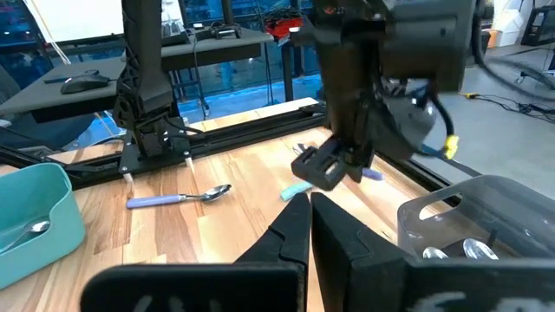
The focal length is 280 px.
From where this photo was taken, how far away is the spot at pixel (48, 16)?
214.7 cm

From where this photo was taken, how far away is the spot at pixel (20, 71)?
258.1 cm

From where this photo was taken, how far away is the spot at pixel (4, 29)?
246.7 cm

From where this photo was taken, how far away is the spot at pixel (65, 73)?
101.2 cm

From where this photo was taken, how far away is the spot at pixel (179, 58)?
83.2 cm

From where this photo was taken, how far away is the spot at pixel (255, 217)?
39.0 cm

